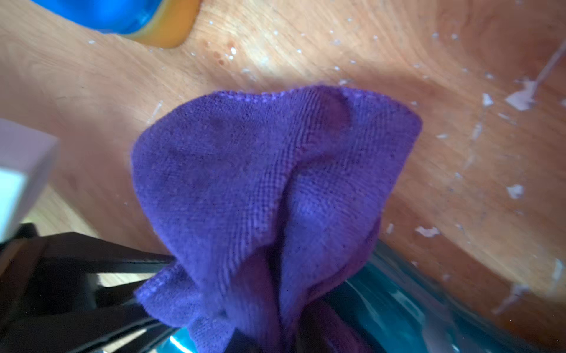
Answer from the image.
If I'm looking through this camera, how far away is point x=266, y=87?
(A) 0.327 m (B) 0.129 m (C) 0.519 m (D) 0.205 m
B

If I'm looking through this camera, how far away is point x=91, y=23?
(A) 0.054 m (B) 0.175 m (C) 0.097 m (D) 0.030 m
C

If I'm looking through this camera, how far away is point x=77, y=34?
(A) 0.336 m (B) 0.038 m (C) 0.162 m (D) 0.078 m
C

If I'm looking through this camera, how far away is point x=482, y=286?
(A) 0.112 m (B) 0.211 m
A

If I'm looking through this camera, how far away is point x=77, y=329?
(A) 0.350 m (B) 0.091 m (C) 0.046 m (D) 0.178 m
B

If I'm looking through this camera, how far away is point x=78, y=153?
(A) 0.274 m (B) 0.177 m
B

